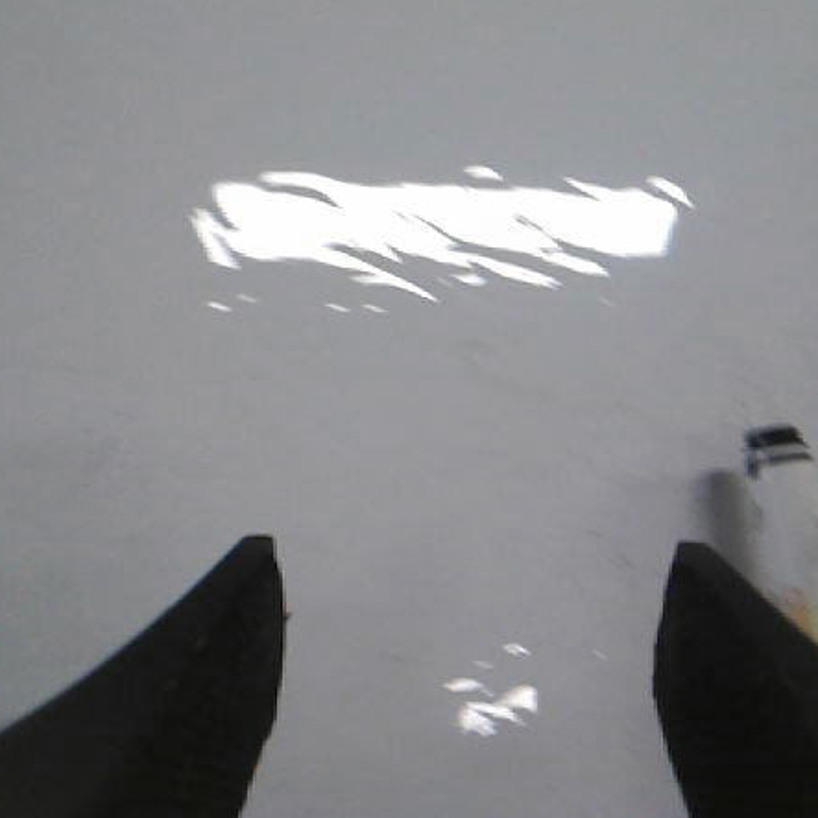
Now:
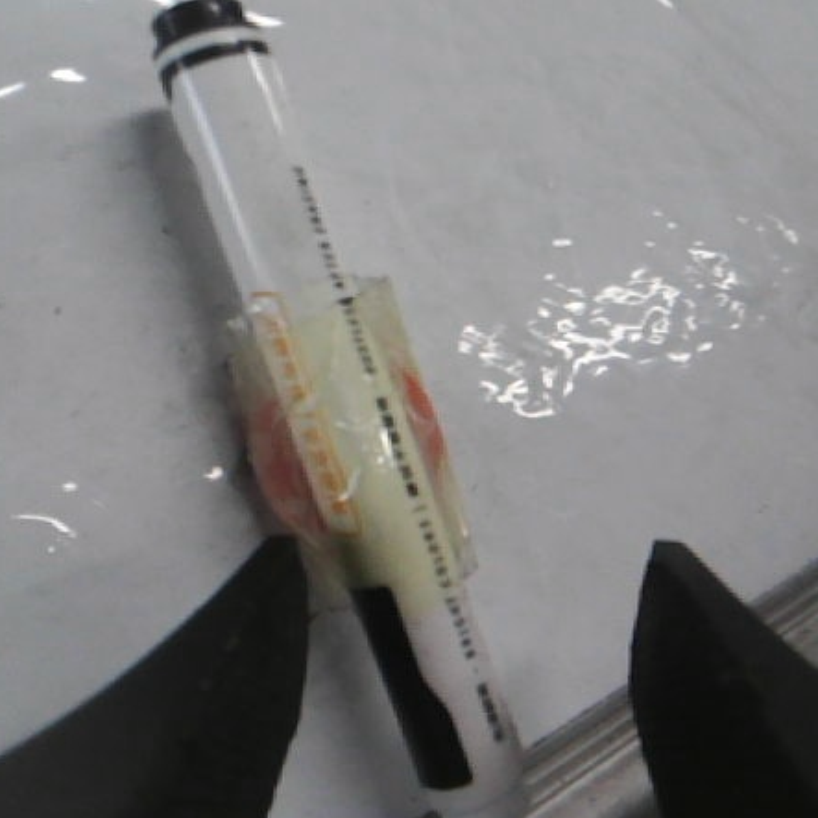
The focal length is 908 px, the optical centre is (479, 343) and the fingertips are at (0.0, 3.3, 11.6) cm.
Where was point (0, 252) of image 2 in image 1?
[636, 536]
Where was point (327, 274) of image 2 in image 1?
out of view
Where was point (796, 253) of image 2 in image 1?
out of view
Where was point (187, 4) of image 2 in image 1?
[774, 431]
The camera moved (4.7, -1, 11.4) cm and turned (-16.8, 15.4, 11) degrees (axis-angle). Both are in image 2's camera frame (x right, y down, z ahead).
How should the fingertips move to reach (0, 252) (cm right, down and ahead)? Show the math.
Match in image 1: (636, 536)
Lens distortion: small
Corrected for the turn = (636, 536) rotated by (16.8, -15.4, -11) degrees = (397, 257)
Parallax in x = 397 − 0 = 397 px
Pixels from centre = 397 − 479 = -82 px
Depth = (focal length × move right − pixels from centre × move ahead) ÷ parallax = (908 × 4.7 − (-82) × 11.4) ÷ 397 = (4267.6 − (-934.8)) ÷ 397 = 5202.4 ÷ 397 = 13.1 cm
Right of the camera = (x − centre x) × depth ÷ focal length = (0 − 479) × 13.1 ÷ 908 = -6.9 cm
Down from the camera = (y − centre y) × depth ÷ focal length = (252 − 343) × 13.1 ÷ 908 = -1.3 cm
From the fingertips = (right, down, depth) − fingertips = (-6.9, -1.3, 13.1) − (0.0, 3.3, 11.6) = (-6.9, -4.6, 1.5) cm
Between the fingers? no
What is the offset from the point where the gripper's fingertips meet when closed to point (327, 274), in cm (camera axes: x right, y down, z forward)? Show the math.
Match in image 1: out of view, so can't triangulate
Estimated depth ≈ 13.2 cm
Right of the camera = (x − centre x) × depth ÷ focal length = (327 − 479) × 13.2 ÷ 908 = -2.2 cm
Down from the camera = (y − centre y) × depth ÷ focal length = (274 − 343) × 13.2 ÷ 908 = -1.0 cm
From the fingertips = (right, down, depth) − fingertips = (-2.2, -1.0, 13.2) − (0.0, 3.3, 11.6) = (-2.2, -4.3, 1.6) cm
Between the fingers? no
